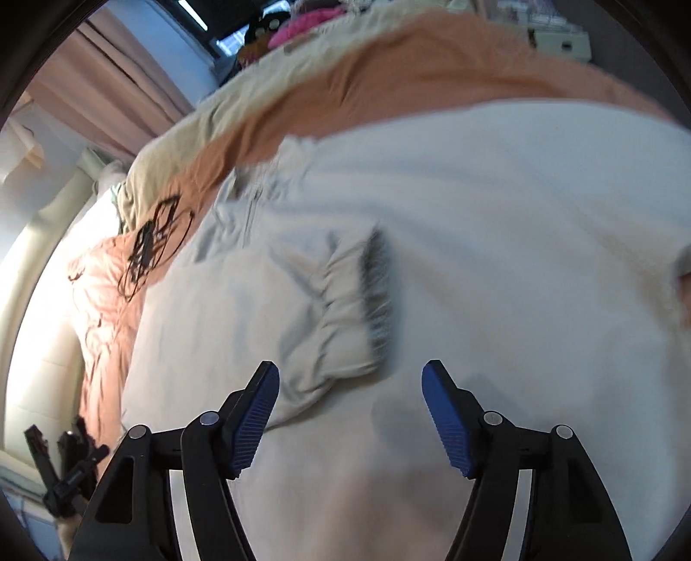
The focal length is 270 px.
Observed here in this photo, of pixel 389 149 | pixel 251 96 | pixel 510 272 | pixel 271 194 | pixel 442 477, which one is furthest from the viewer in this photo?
pixel 251 96

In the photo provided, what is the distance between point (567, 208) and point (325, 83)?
53.1cm

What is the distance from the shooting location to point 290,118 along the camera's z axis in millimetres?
472

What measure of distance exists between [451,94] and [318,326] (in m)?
0.382

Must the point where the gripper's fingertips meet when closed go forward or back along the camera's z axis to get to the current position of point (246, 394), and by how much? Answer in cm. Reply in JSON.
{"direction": "back", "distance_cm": 4.3}

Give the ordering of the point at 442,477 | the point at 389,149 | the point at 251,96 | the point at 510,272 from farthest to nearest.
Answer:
the point at 251,96, the point at 389,149, the point at 510,272, the point at 442,477

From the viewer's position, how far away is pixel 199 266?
1.168 feet

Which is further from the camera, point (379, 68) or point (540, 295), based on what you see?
point (379, 68)

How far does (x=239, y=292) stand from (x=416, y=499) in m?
0.251

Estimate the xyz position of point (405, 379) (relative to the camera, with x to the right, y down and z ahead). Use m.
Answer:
(0.033, 0.048, 0.147)

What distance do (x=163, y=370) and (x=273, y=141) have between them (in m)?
0.489

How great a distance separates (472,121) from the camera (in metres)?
0.235

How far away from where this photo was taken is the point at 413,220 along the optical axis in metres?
0.206

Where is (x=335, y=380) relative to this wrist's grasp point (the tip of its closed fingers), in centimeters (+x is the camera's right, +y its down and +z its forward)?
(-1.0, 1.8, 3.5)

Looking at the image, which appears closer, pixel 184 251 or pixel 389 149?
pixel 389 149

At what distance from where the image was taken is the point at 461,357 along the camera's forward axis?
13.7cm

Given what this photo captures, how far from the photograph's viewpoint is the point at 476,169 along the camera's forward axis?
20.0 centimetres

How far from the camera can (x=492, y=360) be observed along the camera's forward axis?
12.6 centimetres

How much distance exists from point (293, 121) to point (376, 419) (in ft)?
1.876

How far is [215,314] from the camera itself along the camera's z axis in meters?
0.278

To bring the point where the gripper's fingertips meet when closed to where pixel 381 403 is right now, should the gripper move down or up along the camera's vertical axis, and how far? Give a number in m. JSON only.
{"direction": "down", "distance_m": 0.026}

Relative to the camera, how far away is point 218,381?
21.8 centimetres

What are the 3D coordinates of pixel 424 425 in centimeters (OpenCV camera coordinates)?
(4.1, 7.1, 12.9)

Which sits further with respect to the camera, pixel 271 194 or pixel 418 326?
pixel 271 194

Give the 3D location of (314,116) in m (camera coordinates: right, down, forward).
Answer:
(-0.071, -0.369, 0.453)

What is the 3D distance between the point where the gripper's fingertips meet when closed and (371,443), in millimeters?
50

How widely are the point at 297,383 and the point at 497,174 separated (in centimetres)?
22.9
